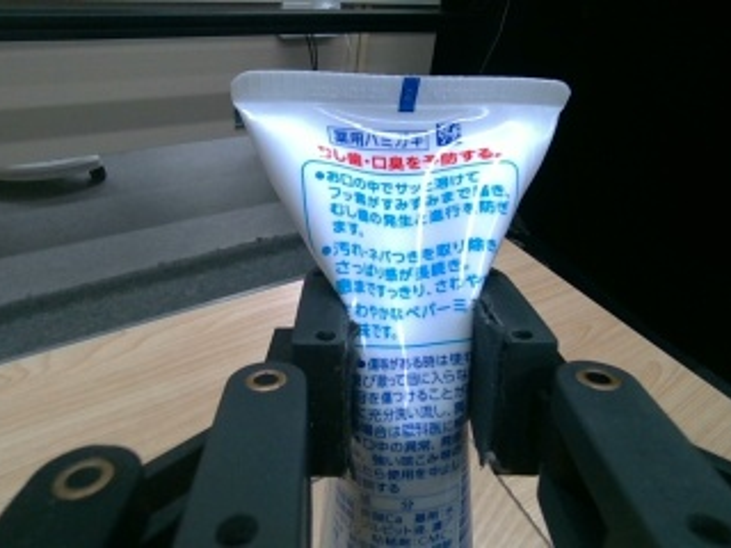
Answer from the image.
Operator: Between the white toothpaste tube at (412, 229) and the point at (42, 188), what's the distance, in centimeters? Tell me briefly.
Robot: roughly 195.1 cm
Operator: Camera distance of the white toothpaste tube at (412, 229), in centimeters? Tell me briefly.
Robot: 8.7 cm, roughly.
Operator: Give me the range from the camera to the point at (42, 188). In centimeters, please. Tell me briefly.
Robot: Looks like 165.9 cm.
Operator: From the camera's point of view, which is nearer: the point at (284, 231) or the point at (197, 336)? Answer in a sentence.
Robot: It's the point at (197, 336).
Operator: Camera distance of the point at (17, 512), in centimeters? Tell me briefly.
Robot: About 5.2 cm from the camera.
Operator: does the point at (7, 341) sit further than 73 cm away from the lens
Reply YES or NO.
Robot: YES
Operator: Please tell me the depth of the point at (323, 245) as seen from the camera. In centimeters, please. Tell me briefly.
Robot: Looks like 8.9 cm.
